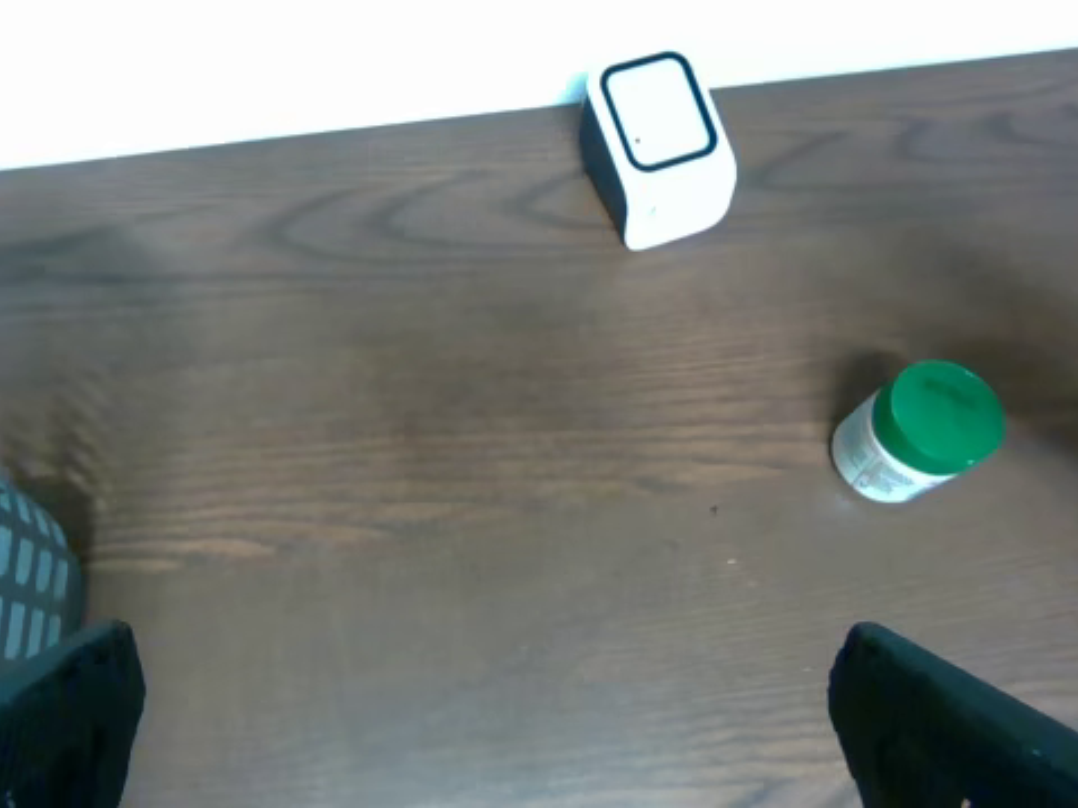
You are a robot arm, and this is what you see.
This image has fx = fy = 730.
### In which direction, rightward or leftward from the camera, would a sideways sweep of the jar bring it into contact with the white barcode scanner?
Leftward

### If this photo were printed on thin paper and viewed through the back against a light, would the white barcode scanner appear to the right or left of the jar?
Right

